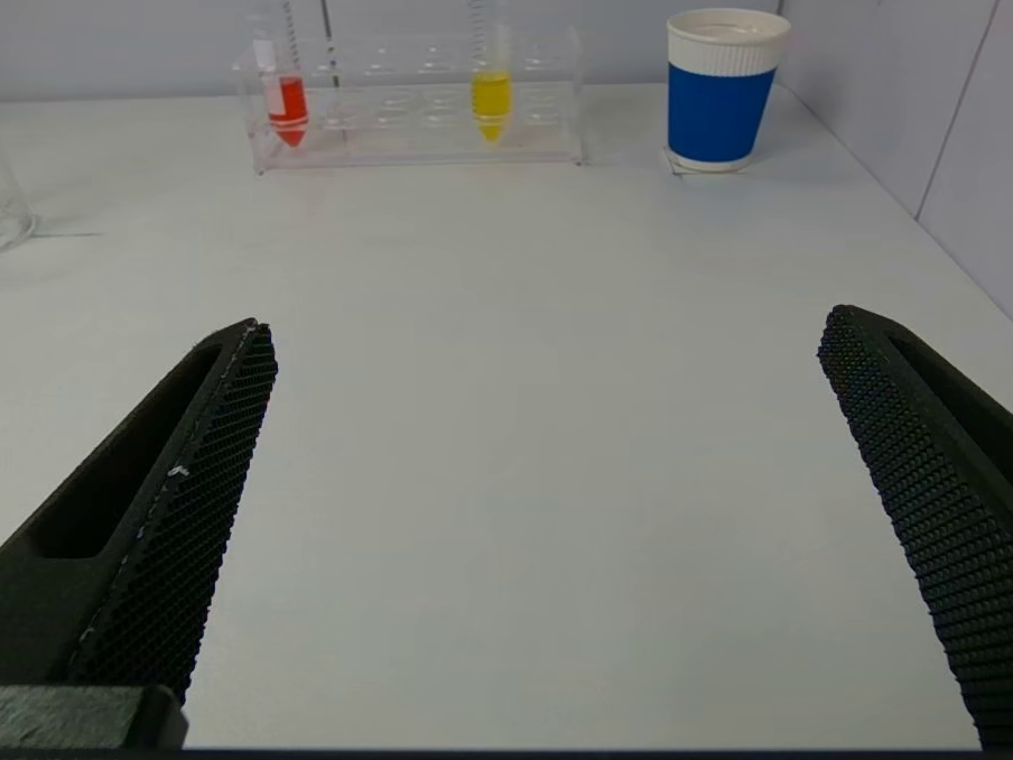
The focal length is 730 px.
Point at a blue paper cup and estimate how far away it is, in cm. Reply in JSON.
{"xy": [727, 40], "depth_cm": 43.9}
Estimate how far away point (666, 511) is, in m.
0.271
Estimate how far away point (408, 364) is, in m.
0.346
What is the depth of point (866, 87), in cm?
50.0
